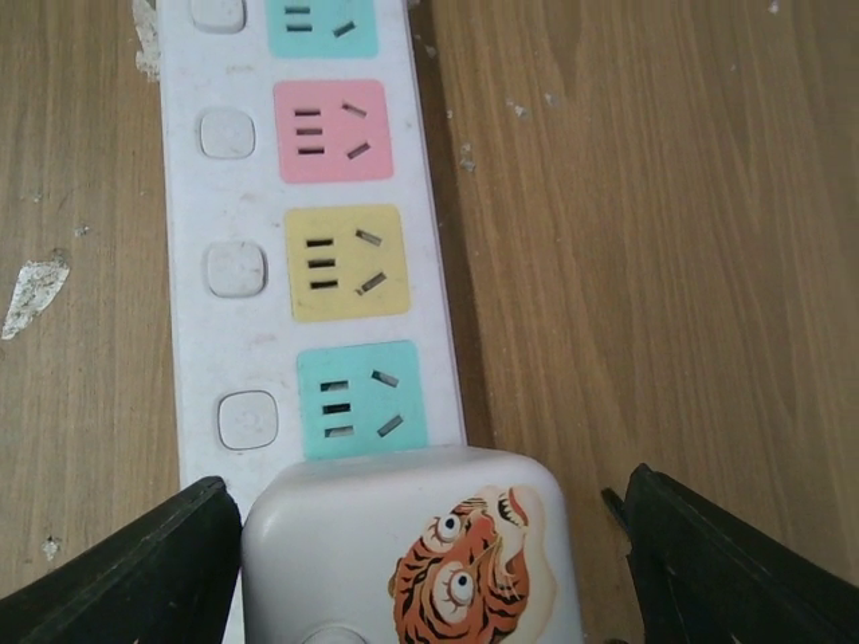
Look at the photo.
The correct sideways move for the gripper to line up with the white button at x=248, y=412 is to the left.
the white button is the destination; in depth from the camera, the tiger sticker goes farther
Toward the tiger sticker, the white button must move in the image in this vertical direction: down.
Which way the tiger sticker moves to reach the white button, left or right in the image: left.
